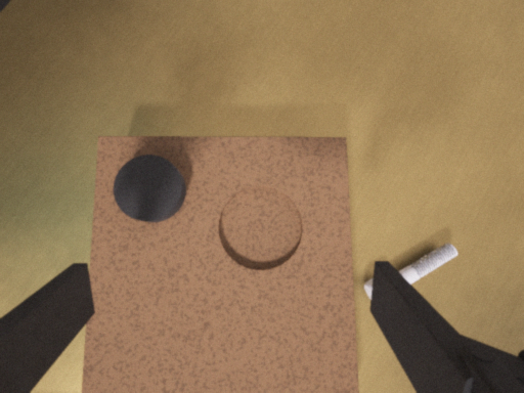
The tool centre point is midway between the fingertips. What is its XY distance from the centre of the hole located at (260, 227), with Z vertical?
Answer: Approximately 1.1 inches
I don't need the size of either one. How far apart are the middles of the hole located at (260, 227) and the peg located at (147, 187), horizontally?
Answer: Approximately 2.5 inches
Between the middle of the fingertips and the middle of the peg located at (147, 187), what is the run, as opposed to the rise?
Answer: Approximately 2.6 inches
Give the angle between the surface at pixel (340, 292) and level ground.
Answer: Approximately 0°
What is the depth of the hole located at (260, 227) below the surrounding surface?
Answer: Approximately 0.2 inches
